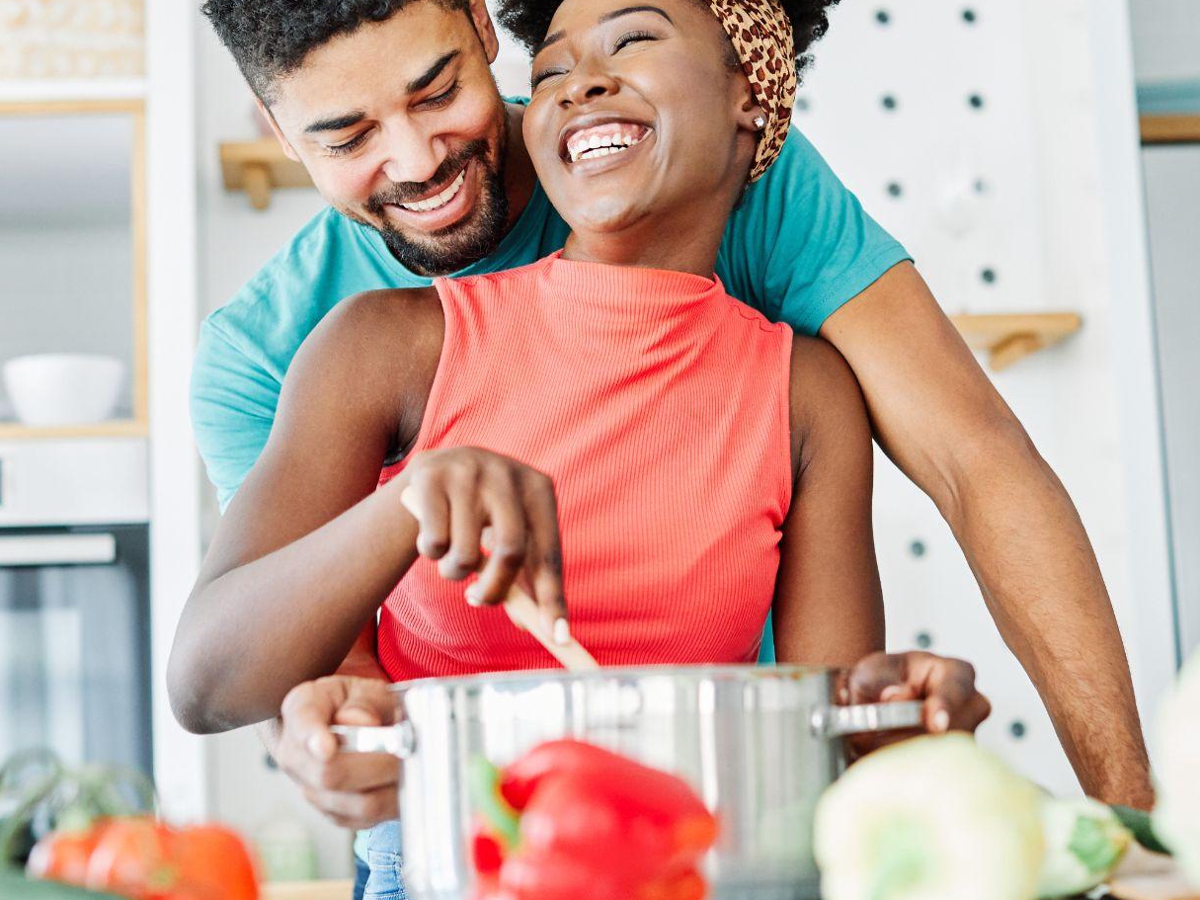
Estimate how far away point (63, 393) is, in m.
2.711
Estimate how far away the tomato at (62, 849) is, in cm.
65.4
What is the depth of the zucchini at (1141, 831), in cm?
85.2
